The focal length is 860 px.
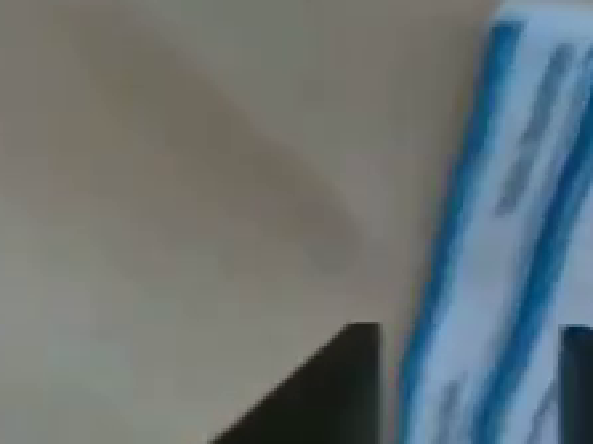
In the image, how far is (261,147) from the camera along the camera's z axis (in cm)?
10.5

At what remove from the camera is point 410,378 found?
123mm

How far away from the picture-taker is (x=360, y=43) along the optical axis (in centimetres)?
10.0

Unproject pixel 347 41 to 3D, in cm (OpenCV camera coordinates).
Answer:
(0.6, -2.1, 9.9)

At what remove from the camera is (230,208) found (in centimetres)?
10.8

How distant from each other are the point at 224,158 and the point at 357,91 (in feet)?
0.058

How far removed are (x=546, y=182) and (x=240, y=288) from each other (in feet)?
0.138

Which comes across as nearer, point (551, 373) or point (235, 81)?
point (235, 81)

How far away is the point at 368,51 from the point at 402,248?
0.027 m

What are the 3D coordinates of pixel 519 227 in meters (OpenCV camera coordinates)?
(0.030, 0.001, 0.113)

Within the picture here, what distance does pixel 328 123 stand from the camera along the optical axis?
104 mm

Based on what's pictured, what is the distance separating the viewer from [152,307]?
0.114 metres

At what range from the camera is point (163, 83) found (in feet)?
0.330

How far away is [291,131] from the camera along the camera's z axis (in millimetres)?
104

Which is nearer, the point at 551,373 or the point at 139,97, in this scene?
the point at 139,97

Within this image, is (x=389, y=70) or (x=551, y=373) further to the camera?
(x=551, y=373)

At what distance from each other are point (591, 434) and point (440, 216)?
0.113ft

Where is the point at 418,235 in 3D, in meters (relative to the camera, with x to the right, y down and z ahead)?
(0.016, 0.002, 0.112)

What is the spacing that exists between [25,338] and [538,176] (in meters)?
0.069

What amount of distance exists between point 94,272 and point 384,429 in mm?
48

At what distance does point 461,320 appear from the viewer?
0.389 ft
